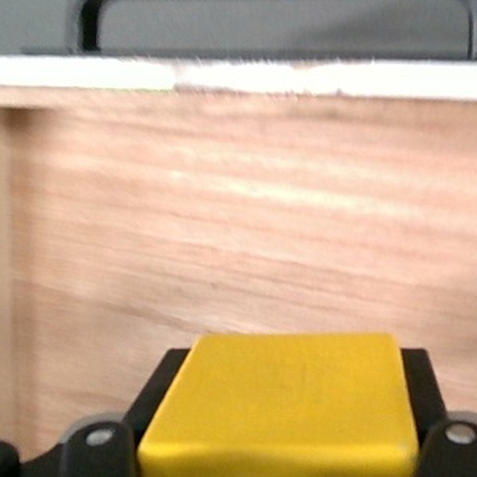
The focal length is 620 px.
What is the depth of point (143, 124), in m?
0.282
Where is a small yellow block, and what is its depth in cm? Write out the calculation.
Location: (279, 444)
Endpoints: (140, 443), (416, 443)
Apparent span = 416 - 140 = 276 px
Physical span ≈ 4.6 cm
Distance = focal length * physical span / apparent span = 620 * 4.6 / 276 = 10.3 cm
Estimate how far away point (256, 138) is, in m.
0.269
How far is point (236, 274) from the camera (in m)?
0.281
